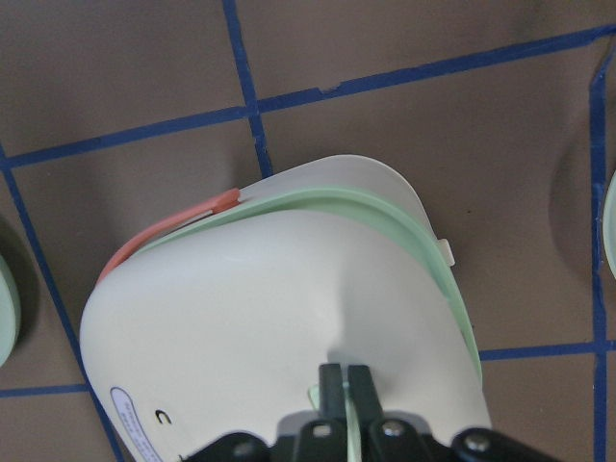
[request] Let me check the distance from the spot at (128,397) to the spot at (249,114).
Options: 21.9 cm | 12.1 cm
[reply] 21.9 cm
[request] the depth at the spot at (128,397)?
Options: 11.1 cm | 22.1 cm | 88.4 cm | 44.2 cm
[reply] 22.1 cm
[request] how far away is the spot at (287,293) from the spot at (31,81)
Options: 58.2 cm | 33.1 cm | 10.7 cm | 18.9 cm
[reply] 33.1 cm
